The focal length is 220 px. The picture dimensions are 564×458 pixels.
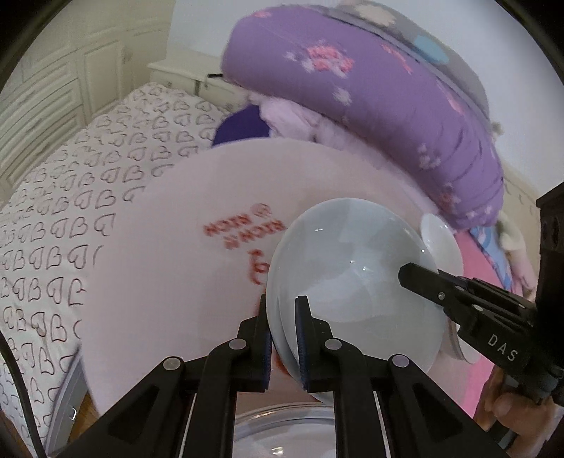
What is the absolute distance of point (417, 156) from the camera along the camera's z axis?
447mm

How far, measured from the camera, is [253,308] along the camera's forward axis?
19.8 cm

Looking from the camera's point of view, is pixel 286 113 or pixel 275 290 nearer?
pixel 275 290

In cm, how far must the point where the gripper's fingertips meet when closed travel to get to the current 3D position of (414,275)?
9.4

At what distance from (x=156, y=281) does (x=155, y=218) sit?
0.068 m

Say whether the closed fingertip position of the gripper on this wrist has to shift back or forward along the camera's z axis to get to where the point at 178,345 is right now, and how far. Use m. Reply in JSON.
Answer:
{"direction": "forward", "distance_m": 0.030}

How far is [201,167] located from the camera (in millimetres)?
248

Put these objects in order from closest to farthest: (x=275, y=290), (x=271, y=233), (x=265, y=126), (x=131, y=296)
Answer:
(x=275, y=290) < (x=131, y=296) < (x=271, y=233) < (x=265, y=126)

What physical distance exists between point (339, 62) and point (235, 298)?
52.4cm

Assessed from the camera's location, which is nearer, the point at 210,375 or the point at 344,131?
the point at 210,375

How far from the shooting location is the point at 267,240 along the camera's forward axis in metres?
0.234

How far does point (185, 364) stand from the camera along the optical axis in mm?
68

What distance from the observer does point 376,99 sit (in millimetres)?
382

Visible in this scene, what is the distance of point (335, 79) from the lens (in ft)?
1.245

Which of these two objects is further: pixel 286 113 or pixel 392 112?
pixel 286 113

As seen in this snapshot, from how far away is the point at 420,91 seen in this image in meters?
0.351

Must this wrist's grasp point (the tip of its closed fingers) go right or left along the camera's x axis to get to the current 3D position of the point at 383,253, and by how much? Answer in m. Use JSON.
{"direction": "right", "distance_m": 0.074}

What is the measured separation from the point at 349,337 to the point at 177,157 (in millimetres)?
854

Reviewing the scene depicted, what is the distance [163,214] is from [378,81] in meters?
0.505

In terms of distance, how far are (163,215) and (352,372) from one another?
221 mm

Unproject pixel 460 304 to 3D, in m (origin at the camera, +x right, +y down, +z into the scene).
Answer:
(0.111, 0.035, 0.101)

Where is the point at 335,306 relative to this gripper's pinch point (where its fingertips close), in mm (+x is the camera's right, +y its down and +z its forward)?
(38, 8, 25)

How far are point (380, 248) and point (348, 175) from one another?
226mm

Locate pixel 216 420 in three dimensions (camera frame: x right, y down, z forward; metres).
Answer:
(-0.018, 0.046, 0.043)

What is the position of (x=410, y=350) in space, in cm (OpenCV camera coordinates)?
(8.9, 7.2, 12.6)

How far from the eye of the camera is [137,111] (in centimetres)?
76.3

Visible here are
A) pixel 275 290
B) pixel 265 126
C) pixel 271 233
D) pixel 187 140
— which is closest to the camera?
pixel 275 290
